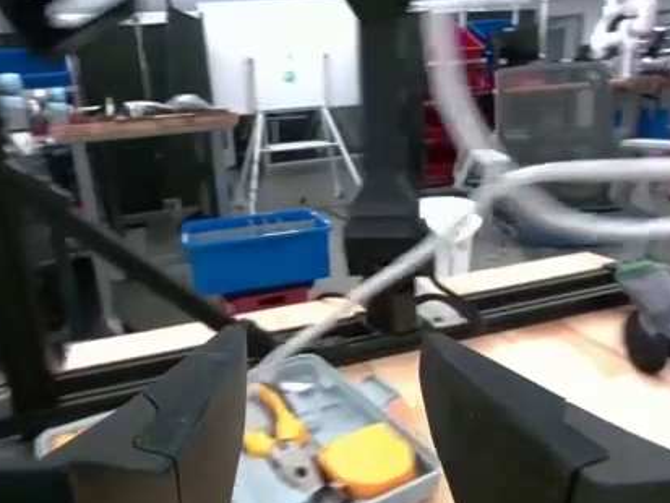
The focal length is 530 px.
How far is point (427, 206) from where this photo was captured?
1.86 metres

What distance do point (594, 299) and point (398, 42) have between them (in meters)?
0.37

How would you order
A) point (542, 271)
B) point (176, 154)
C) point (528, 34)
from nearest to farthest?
point (542, 271)
point (176, 154)
point (528, 34)

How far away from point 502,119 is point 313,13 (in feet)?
8.92

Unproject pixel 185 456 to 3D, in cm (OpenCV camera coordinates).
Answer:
(-1.8, 2.4, 5.9)

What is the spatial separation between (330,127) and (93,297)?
9.791 ft

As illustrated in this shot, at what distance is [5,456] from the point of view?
15.64 inches

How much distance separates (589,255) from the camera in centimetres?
81.2

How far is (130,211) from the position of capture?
3.11 metres

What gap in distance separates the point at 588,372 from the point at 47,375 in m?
0.49

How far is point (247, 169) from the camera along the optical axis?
4469 millimetres

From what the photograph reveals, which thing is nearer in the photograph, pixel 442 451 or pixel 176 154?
pixel 442 451

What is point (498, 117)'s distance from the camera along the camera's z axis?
2287mm

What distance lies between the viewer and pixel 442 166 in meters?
4.39

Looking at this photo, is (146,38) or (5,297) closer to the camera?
(5,297)

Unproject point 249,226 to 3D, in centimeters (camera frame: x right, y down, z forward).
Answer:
(-34.8, -10.0, 208.3)

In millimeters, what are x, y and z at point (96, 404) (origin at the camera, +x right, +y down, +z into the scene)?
(-215, 138, 450)

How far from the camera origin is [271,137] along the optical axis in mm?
4644

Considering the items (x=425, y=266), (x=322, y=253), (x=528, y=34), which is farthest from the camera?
(x=528, y=34)

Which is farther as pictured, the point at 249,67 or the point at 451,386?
the point at 249,67

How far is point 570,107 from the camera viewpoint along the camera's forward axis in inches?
90.37

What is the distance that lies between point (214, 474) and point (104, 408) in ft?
1.44

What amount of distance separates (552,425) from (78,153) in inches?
90.98
